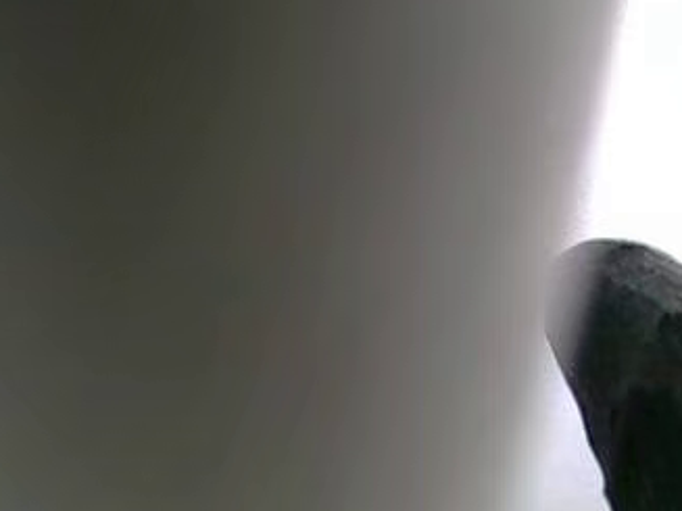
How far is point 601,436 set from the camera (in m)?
0.09

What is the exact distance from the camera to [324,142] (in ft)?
0.22

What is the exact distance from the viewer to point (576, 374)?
92mm

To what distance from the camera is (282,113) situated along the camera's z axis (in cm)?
6.4

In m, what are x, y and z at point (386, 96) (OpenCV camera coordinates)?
(0.004, -0.013, 0.070)

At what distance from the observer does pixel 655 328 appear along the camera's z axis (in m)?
0.08

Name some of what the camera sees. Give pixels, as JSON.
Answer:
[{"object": "leg", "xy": [128, 215]}]

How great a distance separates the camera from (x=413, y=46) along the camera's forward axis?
70 mm

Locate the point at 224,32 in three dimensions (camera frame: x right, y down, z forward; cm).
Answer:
(-0.8, -1.6, 5.9)

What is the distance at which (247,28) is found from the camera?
0.197ft

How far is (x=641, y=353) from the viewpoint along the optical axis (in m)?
0.08
